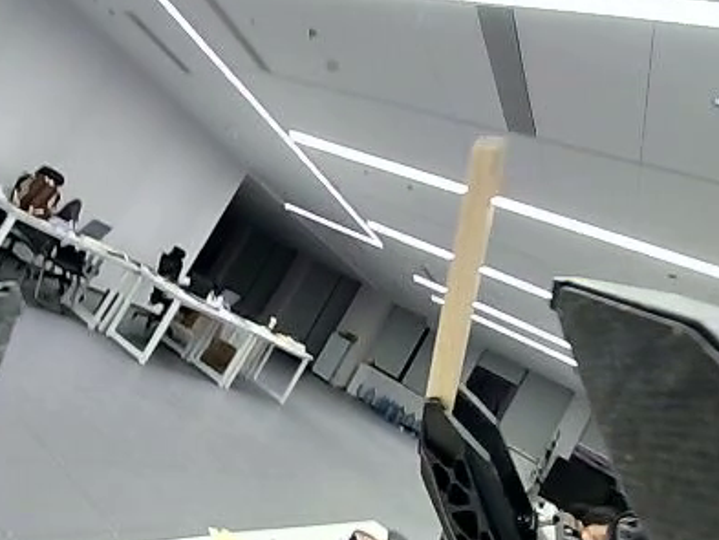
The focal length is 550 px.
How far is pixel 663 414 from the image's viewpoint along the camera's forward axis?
0.232 feet

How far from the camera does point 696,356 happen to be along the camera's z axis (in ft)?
0.215

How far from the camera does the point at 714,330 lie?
0.065m

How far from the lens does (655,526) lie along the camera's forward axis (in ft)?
0.238

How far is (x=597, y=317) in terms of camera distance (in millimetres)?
84

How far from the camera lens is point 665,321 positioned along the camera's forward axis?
0.070m

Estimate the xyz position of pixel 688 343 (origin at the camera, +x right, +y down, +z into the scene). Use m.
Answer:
(0.038, 0.008, 0.066)

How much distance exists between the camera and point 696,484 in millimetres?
66

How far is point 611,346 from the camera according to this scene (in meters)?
0.081

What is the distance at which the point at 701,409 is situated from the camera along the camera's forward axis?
0.213 feet
